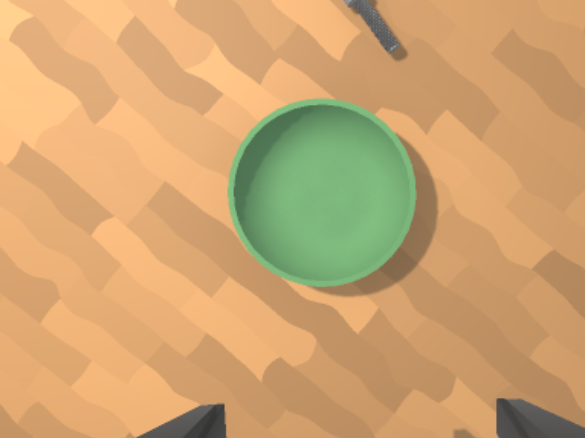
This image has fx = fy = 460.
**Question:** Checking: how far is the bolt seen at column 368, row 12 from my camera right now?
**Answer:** 231 millimeters

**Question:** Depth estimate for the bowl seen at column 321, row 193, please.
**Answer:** 247 millimeters

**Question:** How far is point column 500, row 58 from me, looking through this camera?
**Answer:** 233 millimeters

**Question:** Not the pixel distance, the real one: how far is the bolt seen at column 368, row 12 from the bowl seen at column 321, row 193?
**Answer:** 94 millimeters

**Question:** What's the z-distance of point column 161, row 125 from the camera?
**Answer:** 259 millimeters

